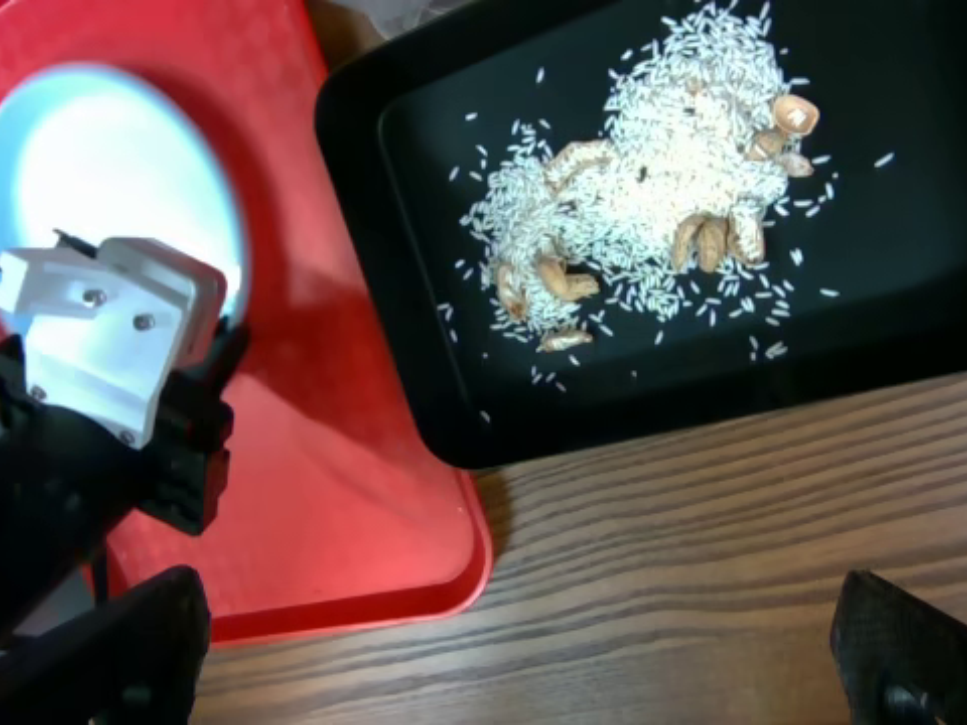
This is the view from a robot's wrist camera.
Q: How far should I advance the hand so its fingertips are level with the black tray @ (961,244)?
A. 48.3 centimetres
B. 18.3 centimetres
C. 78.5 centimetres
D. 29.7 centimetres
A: B. 18.3 centimetres
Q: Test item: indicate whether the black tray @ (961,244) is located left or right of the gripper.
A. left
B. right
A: B. right
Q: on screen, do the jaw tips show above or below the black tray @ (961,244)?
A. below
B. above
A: A. below
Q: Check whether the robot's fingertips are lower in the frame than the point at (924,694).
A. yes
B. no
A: B. no
